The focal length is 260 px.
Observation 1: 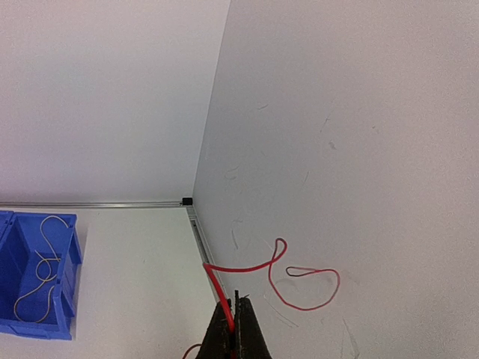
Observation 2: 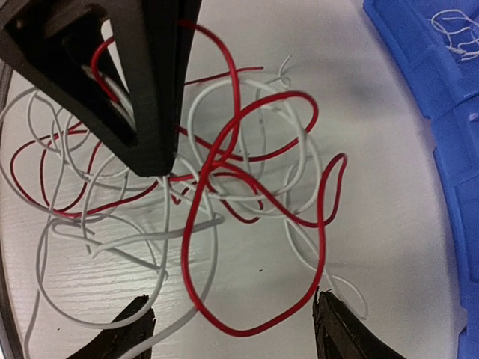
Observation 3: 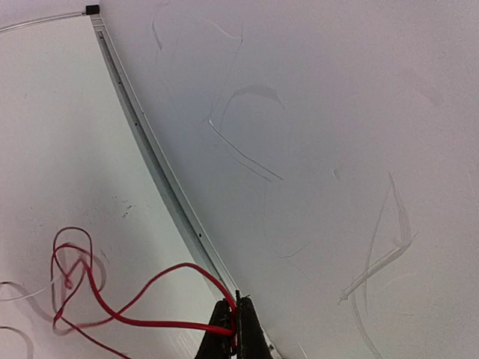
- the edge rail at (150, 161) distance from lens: 32.8 cm.
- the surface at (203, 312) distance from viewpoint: 26.5 cm.
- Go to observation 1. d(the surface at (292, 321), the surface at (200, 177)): 47.9 cm.
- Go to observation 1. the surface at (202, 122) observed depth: 68.1 cm.
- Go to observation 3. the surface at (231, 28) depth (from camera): 18.9 cm.
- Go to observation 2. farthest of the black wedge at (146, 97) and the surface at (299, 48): The surface at (299, 48).
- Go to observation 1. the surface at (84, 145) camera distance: 59.4 cm.
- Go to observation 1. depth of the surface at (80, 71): 49.5 cm.
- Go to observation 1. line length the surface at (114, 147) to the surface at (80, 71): 22.0 cm.
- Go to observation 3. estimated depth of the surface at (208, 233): 32.3 cm.
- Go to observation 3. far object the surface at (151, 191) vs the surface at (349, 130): The surface at (151, 191).
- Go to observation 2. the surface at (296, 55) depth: 16.9 cm.
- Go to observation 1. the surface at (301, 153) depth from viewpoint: 32.3 cm.
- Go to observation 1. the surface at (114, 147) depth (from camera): 62.7 cm.
